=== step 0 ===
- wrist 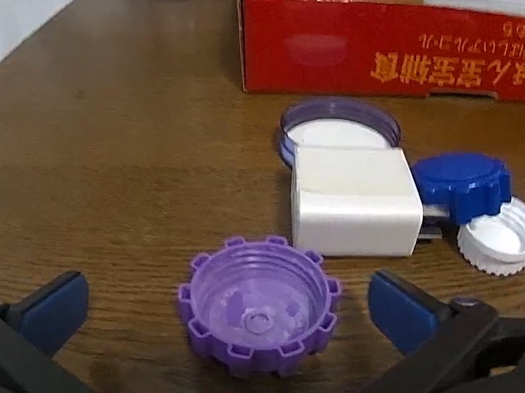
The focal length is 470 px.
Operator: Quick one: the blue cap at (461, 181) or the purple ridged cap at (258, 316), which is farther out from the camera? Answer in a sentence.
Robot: Comparing the purple ridged cap at (258, 316) with the blue cap at (461, 181), the object at greater depth is the blue cap.
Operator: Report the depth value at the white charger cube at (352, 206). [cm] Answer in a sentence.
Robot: The white charger cube at (352, 206) sits 17.5 cm from the camera.
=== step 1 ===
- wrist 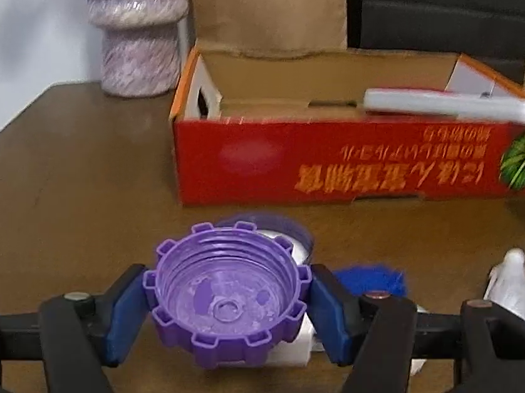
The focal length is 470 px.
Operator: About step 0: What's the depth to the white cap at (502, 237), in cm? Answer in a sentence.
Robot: By my estimate, the white cap at (502, 237) is 17.2 cm from the camera.
